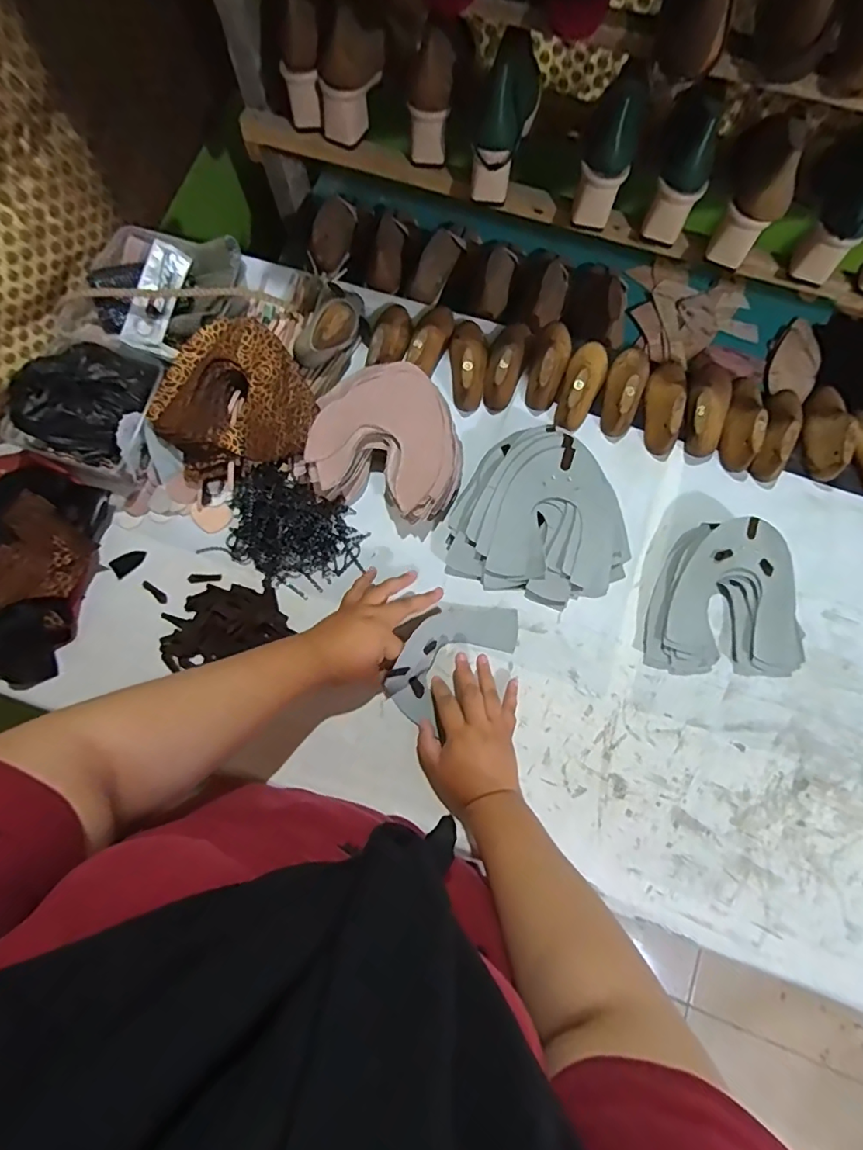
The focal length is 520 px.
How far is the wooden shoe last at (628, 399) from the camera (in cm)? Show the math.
Endpoints: (638, 348), (606, 437)
Physical size ≈ 12.7 cm
Apparent size = √((638 − 606)² + (437 − 348)²) = 95 px
Depth = focal length × physical size ÷ apparent size = 520 × 12.7 ÷ 95 = 69.5 cm
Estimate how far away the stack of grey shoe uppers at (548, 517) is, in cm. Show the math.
Endpoints: (445, 542), (628, 542)
Physical size ≈ 22.6 cm
Apparent size = 628 − 445 = 183 px
Depth = focal length × physical size ÷ apparent size = 520 × 22.6 ÷ 183 = 64.2 cm
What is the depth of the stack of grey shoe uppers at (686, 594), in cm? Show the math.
Endpoints: (644, 630), (801, 630)
Physical size ≈ 18.8 cm
Apparent size = 801 − 644 = 157 px
Depth = focal length × physical size ÷ apparent size = 520 × 18.8 ÷ 157 = 62.3 cm
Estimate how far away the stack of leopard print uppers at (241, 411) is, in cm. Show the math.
Endpoints: (208, 323), (295, 458)
Physical size ≈ 19.7 cm
Apparent size = √((295 − 208)² + (458 − 323)²) = 161 px
Depth = focal length × physical size ÷ apparent size = 520 × 19.7 ÷ 161 = 63.6 cm
